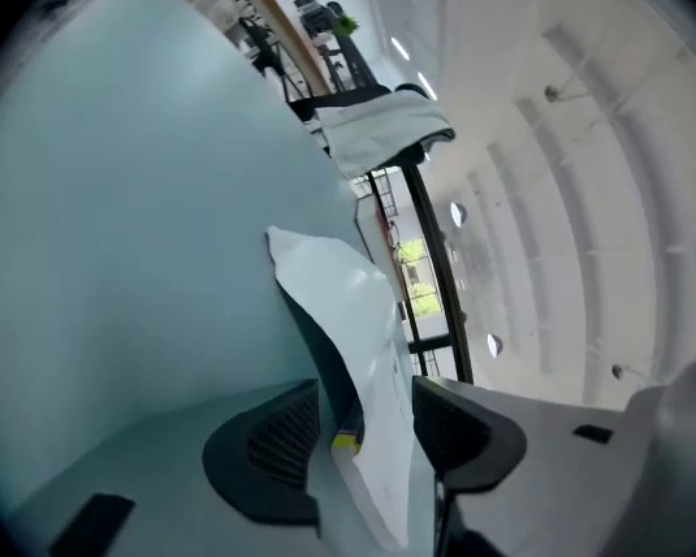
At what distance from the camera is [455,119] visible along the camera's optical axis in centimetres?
283.0

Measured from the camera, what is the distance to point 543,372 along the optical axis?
10.342 feet

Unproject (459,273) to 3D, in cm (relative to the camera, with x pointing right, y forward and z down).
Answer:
(390.5, 621.1, -19.0)

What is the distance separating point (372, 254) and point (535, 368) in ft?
20.105

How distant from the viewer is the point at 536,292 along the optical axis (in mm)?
3215

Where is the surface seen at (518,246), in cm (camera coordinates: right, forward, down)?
(384.6, 349.7, -78.0)

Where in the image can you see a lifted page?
(363,349)

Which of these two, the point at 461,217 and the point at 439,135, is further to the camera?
the point at 461,217

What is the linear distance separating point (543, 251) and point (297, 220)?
4.876m

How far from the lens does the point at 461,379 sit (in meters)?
0.819

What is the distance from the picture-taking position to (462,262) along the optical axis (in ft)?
21.062

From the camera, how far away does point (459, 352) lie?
31.93 inches

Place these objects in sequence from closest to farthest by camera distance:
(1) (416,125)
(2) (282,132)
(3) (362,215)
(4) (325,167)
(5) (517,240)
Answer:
(2) (282,132) < (4) (325,167) < (3) (362,215) < (1) (416,125) < (5) (517,240)

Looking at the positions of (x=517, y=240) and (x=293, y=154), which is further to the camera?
(x=517, y=240)

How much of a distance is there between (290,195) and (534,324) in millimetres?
5617

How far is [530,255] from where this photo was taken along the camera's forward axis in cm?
322.7

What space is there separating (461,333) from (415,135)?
847mm

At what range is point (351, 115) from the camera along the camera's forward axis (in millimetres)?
606
